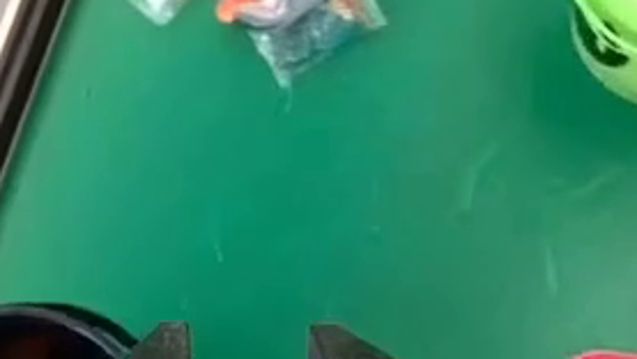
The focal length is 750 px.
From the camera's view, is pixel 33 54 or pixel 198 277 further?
pixel 33 54

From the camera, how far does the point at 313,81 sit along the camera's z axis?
43.6 cm

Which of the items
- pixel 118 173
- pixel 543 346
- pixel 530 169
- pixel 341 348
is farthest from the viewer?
pixel 118 173

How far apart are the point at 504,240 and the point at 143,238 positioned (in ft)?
0.642

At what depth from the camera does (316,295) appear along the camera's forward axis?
403 millimetres

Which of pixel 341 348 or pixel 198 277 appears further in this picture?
pixel 198 277

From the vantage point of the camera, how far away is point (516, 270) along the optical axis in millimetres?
394

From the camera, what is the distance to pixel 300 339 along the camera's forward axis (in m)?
0.397

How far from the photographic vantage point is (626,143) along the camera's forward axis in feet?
1.327

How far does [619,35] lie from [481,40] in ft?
0.329

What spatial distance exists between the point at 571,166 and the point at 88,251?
26.7 cm

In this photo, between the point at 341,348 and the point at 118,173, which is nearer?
the point at 341,348

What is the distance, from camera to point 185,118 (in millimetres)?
441

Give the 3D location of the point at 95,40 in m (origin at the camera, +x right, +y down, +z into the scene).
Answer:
(-0.143, -0.089, 0.464)

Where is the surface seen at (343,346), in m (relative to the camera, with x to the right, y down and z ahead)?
(0.003, 0.022, 0.099)

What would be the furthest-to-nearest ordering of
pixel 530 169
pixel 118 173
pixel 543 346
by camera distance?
1. pixel 118 173
2. pixel 530 169
3. pixel 543 346

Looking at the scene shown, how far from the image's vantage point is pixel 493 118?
41.7cm

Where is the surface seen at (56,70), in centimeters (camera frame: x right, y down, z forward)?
(-16.8, -7.1, 46.2)

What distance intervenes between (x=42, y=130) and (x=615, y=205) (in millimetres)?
325

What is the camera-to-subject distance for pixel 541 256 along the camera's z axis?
1.293ft

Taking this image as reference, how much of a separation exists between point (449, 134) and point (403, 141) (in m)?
0.024

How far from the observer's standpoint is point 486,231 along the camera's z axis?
401 millimetres

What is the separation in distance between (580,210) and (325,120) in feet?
0.453
